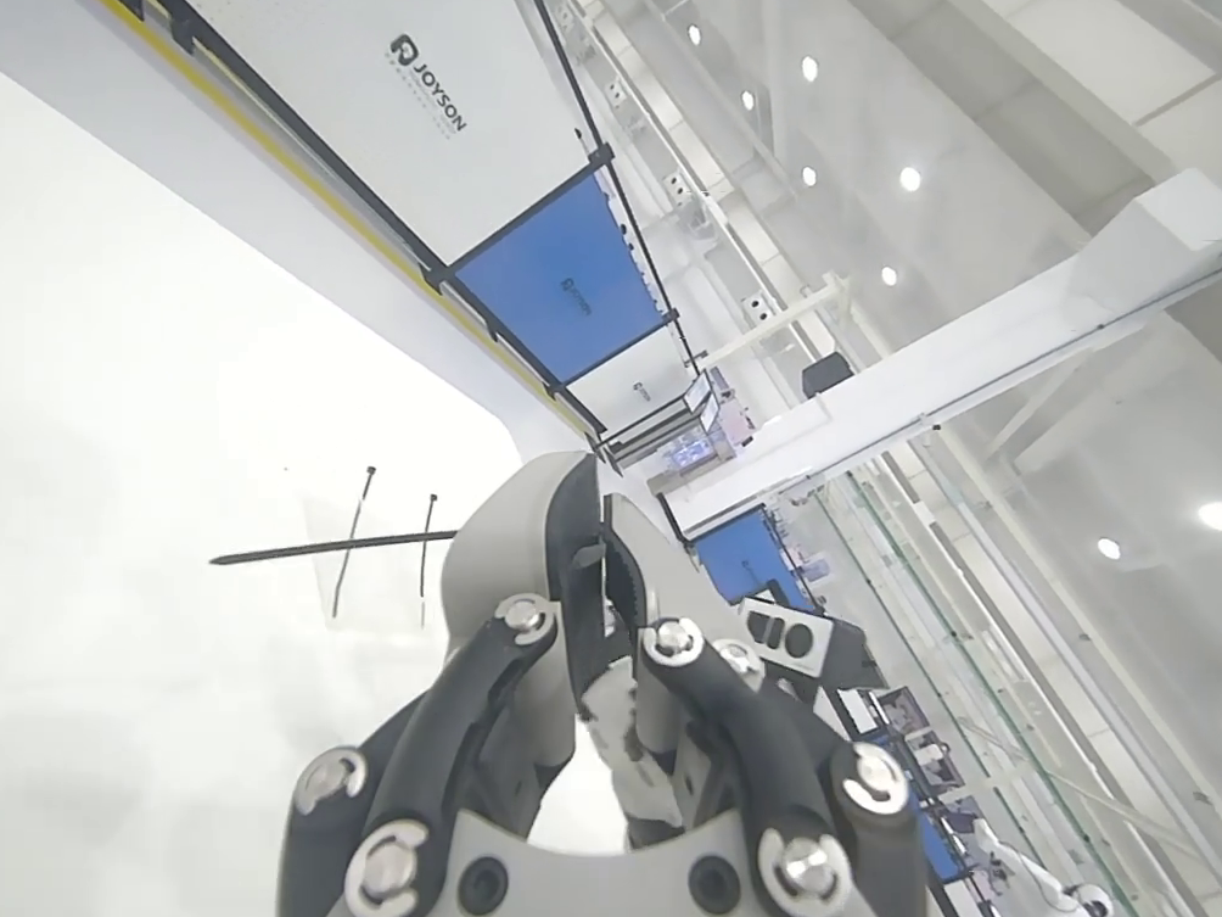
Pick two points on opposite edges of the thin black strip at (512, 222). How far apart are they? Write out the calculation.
Actual size ≈ 93.9 cm
Edge pixels: (433, 283), (610, 149)
Size in pixels = sqrt((610 - 433)^2 + (283 - 149)^2) = 222 px
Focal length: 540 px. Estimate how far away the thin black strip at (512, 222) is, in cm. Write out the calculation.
Depth = focal length * actual size / size in pixels = 540 * 93.9 / 222 = 228.4 cm
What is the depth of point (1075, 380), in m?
3.060
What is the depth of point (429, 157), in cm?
199.2
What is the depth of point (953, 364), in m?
2.546
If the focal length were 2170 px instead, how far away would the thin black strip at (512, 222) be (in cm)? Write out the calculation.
Depth = focal length * actual size / size in pixels = 2170 * 93.9 / 222 = 917.9 cm
